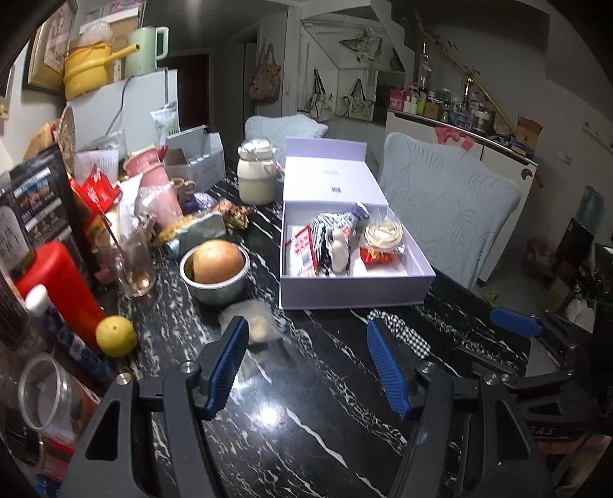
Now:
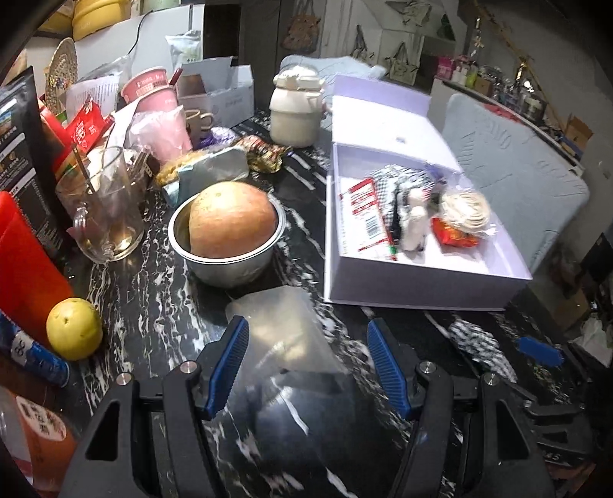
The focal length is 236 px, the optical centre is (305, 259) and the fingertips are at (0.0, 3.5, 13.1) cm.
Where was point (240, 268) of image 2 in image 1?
[225, 291]
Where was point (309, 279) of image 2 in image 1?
[269, 297]
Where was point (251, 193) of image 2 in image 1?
[227, 246]
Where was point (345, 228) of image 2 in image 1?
[290, 262]
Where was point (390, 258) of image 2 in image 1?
[316, 276]
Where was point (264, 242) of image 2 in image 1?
[237, 273]
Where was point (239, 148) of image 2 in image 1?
[217, 213]
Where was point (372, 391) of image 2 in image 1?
[312, 358]
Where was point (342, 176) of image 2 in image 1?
[292, 225]
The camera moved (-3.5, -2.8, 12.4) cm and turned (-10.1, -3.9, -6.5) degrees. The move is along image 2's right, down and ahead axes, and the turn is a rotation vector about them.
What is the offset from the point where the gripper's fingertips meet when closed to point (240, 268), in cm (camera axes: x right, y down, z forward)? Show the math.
In image 1: (225, 291)
Lens distortion: too large to triangulate
Depth by eye ≈ 16.6 cm
Right of the camera = (x - centre x) * depth / focal length = (240 - 305) * 16.6 / 236 = -4.6 cm
Down from the camera = (y - centre y) * depth / focal length = (268 - 259) * 16.6 / 236 = 0.6 cm
From the fingertips = (right, down, depth) - fingertips = (-4.6, 0.6, 16.6) - (0.0, 3.5, 13.1) = (-4.6, -2.9, 3.5) cm
Between the fingers? no
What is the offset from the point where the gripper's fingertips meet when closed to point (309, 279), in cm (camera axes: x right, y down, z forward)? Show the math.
In image 1: (269, 297)
Lens distortion: small
Without the rotation = (269, 297) rotated by (10.1, 3.9, 6.5) degrees = (284, 252)
Disparity in y = 252 - 279 = -27 px
Pixels from centre = 252 - 259 = -7 px
Depth = (focal length * move down - pixels from centre * move ahead) / disparity = (236 * (-2.8) - (-7) * 12.4) / (-27) = (-660.8 - (-86.8)) / (-27) = -574 / (-27) = 21.3 cm
Right of the camera = (x - centre x) * depth / focal length = (309 - 305) * 21.3 / 236 = 0.4 cm
Down from the camera = (y - centre y) * depth / focal length = (279 - 259) * 21.3 / 236 = 1.8 cm
From the fingertips = (right, down, depth) - fingertips = (0.4, 1.8, 21.3) - (0.0, 3.5, 13.1) = (0.4, -1.7, 8.2) cm
Between the fingers? no
